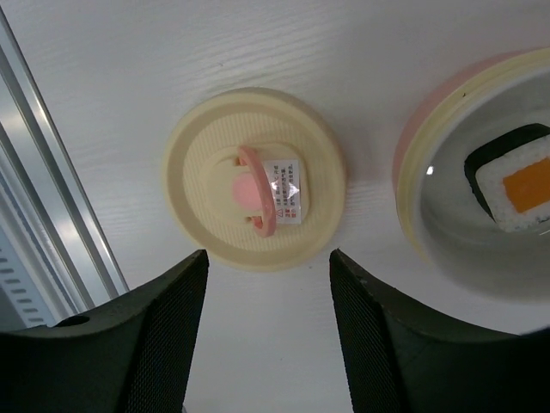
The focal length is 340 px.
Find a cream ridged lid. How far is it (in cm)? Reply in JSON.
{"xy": [254, 118], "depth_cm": 18.9}
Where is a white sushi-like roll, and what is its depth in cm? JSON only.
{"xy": [512, 181], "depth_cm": 15.5}
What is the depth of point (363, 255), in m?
0.227
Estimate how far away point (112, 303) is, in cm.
8.7
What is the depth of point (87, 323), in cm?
7.0
